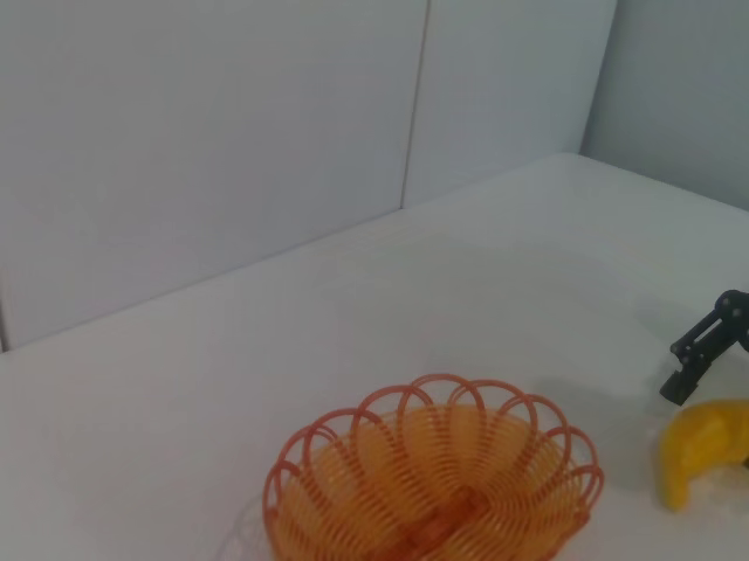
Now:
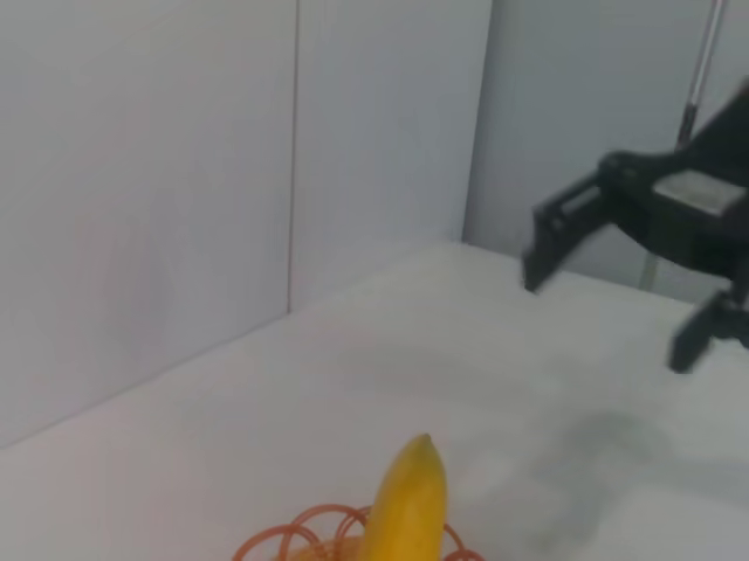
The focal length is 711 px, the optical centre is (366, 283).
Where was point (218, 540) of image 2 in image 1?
[339, 397]
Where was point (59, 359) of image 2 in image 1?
[203, 229]
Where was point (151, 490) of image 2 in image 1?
[280, 350]
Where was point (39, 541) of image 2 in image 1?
[187, 380]
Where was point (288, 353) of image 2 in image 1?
[402, 247]
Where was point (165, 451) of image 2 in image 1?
[292, 320]
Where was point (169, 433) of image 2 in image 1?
[294, 305]
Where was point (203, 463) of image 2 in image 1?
[324, 333]
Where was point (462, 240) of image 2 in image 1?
[580, 153]
